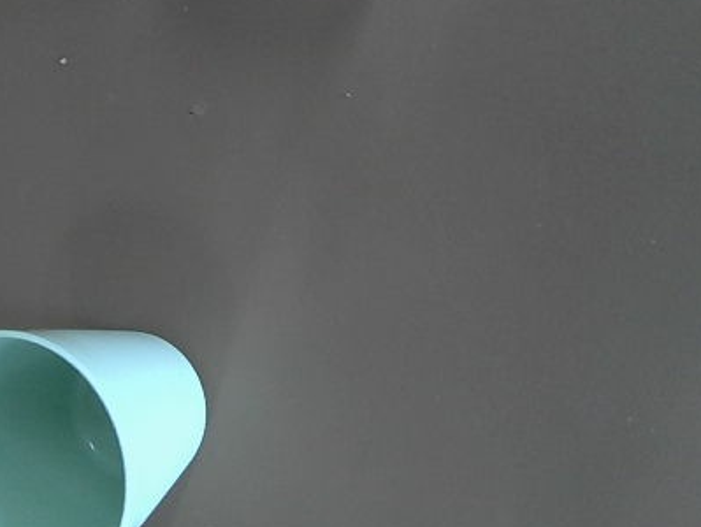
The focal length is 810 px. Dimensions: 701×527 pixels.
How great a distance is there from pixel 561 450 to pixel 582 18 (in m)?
0.139

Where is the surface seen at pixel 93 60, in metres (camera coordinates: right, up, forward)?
(-0.097, 0.077, 0.298)

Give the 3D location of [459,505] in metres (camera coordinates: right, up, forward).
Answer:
(0.036, -0.081, 0.280)

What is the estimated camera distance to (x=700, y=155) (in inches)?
10.23

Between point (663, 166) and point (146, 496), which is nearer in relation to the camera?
point (146, 496)

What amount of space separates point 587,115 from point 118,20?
0.170m

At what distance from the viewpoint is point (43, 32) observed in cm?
30.1

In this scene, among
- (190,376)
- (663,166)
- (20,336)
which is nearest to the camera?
(20,336)

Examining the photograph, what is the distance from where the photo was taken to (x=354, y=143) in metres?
0.280

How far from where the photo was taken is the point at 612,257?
0.266 meters

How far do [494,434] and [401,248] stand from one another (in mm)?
69

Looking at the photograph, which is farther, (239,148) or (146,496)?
(239,148)

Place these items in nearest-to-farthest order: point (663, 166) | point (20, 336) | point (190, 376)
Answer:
point (20, 336), point (663, 166), point (190, 376)

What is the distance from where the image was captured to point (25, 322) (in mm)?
309

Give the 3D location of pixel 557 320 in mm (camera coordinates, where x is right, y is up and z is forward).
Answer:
(67, -18, 270)

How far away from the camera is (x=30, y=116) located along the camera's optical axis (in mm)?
304

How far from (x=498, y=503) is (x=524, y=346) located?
2.09 inches

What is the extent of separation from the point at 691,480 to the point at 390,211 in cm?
12.6

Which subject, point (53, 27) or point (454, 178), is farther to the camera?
point (53, 27)

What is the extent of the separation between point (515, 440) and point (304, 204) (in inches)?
4.16

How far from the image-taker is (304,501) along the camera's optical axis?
290mm

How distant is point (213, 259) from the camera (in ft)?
0.960

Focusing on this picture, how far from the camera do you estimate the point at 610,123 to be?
0.264 m
